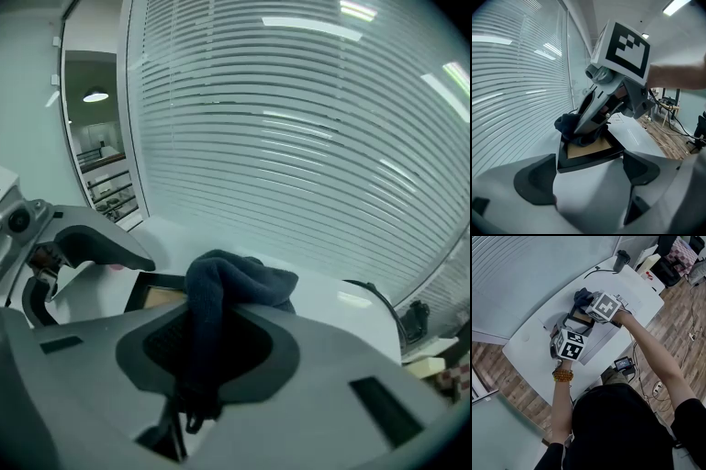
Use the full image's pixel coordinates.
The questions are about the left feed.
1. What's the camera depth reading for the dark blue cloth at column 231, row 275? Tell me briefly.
Depth: 9.9 centimeters.
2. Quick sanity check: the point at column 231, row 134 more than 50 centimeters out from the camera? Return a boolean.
false
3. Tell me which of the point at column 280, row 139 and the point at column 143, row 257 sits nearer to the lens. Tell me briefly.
The point at column 143, row 257, it seems.
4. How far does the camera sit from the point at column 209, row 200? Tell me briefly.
Roughly 39.5 centimeters.
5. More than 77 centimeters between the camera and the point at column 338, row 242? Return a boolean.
false
